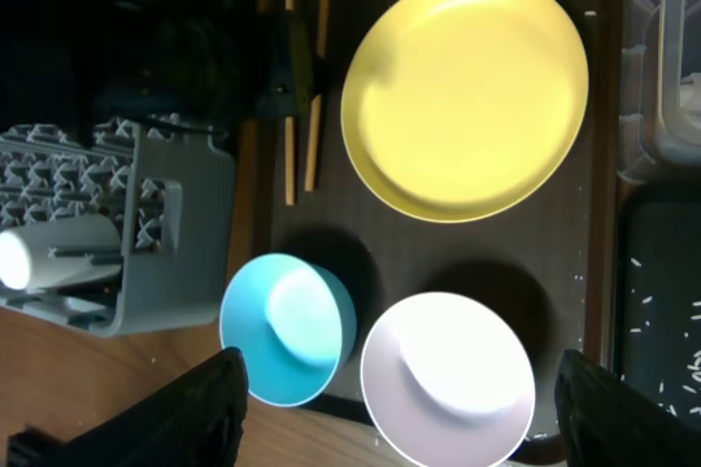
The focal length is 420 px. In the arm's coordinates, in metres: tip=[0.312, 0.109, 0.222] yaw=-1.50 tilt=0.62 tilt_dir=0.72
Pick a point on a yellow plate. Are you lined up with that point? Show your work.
Yellow plate: at (465, 95)
Going straight down, the gripper lands at: (521, 296)
Offset right in the image ≈ -0.040 m
Offset up in the image ≈ 0.153 m
Image right, in the arm's axes = (cos(yaw), sin(yaw)) = (cos(-1.50), sin(-1.50)) = (0.071, -0.997)
Image up, in the arm's axes = (-sin(yaw), cos(yaw)) = (0.997, 0.071)
Move = offset right × image right + offset up × image up = -0.040 × (0.071, -0.997) + 0.153 × (0.997, 0.071) = (0.150, 0.051) m
Target = tip + move = (0.312, 0.109) + (0.150, 0.051) = (0.462, 0.160) m
Length of the move = √(0.150² + 0.051²) = 0.158 m
Lined up (within 0.02 m)? 0.158 ≥ 0.02, so no
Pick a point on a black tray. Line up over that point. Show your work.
Black tray: at (508, 260)
Going straight down, the gripper lands at: (521, 296)
Offset right in the image ≈ -0.009 m
Offset up in the image ≈ 0.027 m
Image right, in the arm's axes = (cos(yaw), sin(yaw)) = (cos(-1.50), sin(-1.50)) = (0.071, -0.997)
Image up, in the arm's axes = (-sin(yaw), cos(yaw)) = (0.997, 0.071)
Move = offset right × image right + offset up × image up = -0.009 × (0.071, -0.997) + 0.027 × (0.997, 0.071) = (0.026, 0.011) m
Target = tip + move = (0.312, 0.109) + (0.026, 0.011) = (0.338, 0.120) m
Length of the move = √(0.026² + 0.011²) = 0.028 m
Lined up before moving (within 0.02 m)? 0.028 ≥ 0.02, so no
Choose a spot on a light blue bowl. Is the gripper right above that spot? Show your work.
Light blue bowl: at (288, 318)
Going straight down, the gripper lands at: (521, 296)
Offset right in the image ≈ -0.204 m
Offset up in the image ≈ -0.030 m
Image right, in the arm's axes = (cos(yaw), sin(yaw)) = (cos(-1.50), sin(-1.50)) = (0.071, -0.997)
Image up, in the arm's axes = (-sin(yaw), cos(yaw)) = (0.997, 0.071)
Move = offset right × image right + offset up × image up = -0.204 × (0.071, -0.997) + (-0.030) × (0.997, 0.071) = (-0.044, 0.201) m
Target = tip + move = (0.312, 0.109) + (-0.044, 0.201) = (0.268, 0.310) m
Length of the move = √((-0.044)² + 0.201²) = 0.206 m
Lined up (within 0.02 m)? 0.206 ≥ 0.02, so no
